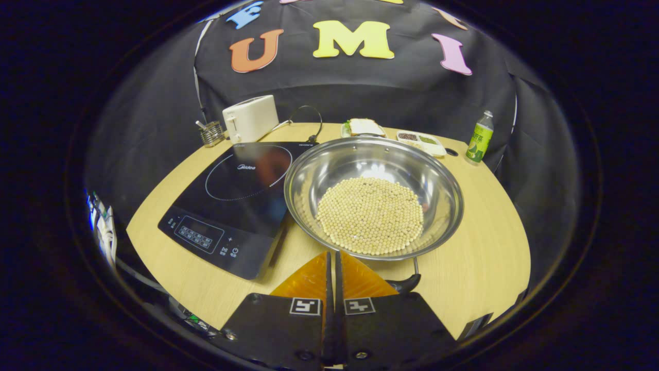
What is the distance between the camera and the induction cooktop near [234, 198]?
25.1 cm.
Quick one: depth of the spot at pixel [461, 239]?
21.7 cm.
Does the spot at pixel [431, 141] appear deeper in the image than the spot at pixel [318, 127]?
No.
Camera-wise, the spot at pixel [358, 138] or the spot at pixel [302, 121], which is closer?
The spot at pixel [358, 138].
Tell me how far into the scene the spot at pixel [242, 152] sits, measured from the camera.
38.0 cm.
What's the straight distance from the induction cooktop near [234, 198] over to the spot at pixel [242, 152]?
19.3 cm.
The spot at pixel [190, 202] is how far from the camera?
23.5 cm.
